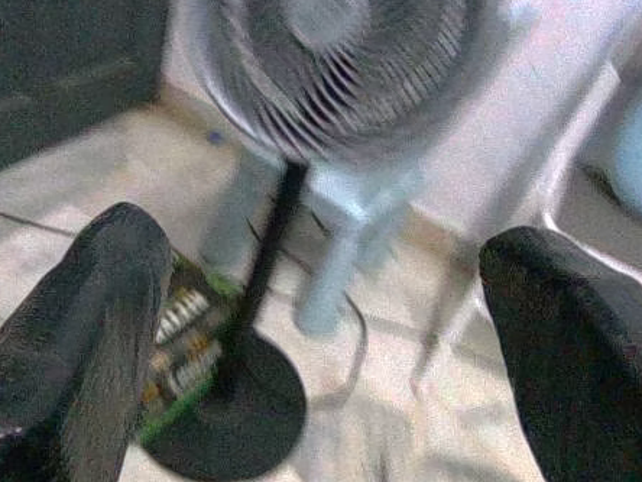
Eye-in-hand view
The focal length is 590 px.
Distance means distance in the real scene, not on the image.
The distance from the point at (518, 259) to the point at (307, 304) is 99.8 cm.
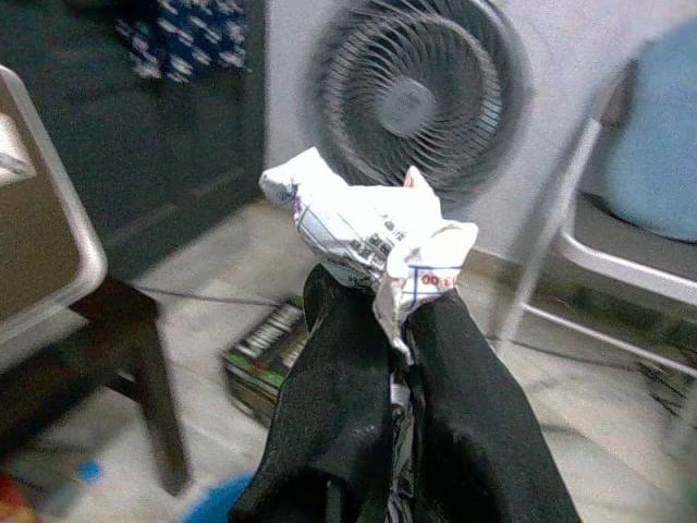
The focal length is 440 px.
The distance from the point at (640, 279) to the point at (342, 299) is 92.1 cm.
